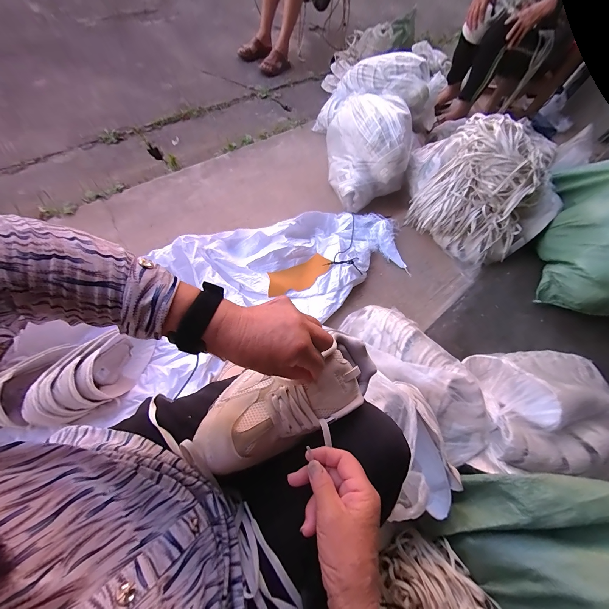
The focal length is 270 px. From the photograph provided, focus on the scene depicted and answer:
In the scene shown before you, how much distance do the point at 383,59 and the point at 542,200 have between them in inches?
35.45

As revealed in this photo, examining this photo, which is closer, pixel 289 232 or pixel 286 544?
pixel 286 544

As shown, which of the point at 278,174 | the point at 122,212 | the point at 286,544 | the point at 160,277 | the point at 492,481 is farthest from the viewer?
the point at 278,174

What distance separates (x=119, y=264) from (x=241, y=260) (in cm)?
77.6

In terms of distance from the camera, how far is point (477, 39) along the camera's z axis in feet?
3.966

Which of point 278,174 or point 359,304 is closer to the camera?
point 359,304

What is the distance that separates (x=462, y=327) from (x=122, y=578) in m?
0.980

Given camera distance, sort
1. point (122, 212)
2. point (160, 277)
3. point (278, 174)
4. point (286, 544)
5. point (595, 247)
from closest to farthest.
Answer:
point (160, 277) → point (286, 544) → point (595, 247) → point (122, 212) → point (278, 174)

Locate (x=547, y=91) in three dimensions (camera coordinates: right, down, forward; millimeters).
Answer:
(1269, -1111, 1412)

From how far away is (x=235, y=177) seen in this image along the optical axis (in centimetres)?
127.2

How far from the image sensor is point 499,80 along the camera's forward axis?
139.7 centimetres

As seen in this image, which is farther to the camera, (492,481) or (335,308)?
(335,308)

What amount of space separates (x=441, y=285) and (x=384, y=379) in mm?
611

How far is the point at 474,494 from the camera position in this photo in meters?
0.564

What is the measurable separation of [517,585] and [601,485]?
0.229 meters

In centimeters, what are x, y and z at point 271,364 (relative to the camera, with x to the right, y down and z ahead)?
(-3.3, 6.0, 27.1)

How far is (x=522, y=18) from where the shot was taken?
1.111m

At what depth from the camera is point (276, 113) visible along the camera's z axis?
1.622 meters

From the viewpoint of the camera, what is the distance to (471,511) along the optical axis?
1.791ft

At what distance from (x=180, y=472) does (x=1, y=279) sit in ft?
0.818

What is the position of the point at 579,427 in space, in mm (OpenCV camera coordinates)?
(593, 265, 584)

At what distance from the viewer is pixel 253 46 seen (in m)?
2.020

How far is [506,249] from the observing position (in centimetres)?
101.6
